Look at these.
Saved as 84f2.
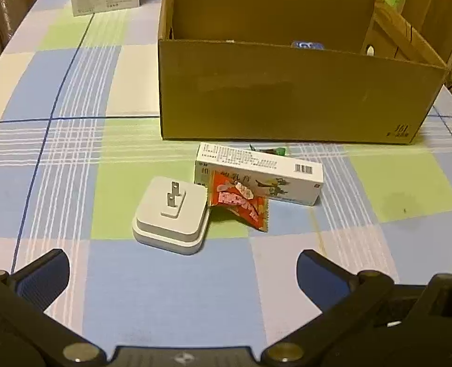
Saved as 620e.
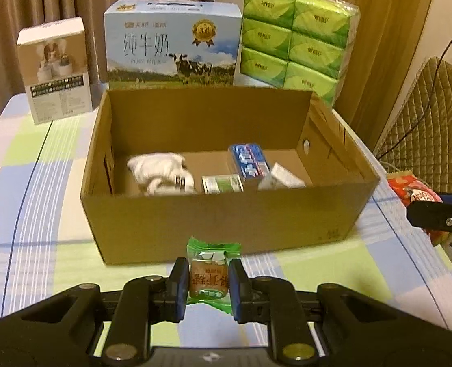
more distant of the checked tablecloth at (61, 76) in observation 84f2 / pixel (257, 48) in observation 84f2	checked tablecloth at (61, 76) in observation 84f2
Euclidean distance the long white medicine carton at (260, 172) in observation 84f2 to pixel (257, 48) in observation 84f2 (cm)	11.7
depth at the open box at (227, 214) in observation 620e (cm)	31.8
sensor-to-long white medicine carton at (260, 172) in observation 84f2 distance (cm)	33.3
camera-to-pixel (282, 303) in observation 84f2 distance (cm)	29.0
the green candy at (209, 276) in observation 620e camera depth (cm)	13.8
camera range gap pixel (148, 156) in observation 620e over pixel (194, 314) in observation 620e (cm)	14.0
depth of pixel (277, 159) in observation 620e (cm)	54.5
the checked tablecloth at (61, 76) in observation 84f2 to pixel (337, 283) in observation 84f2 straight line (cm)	47.9
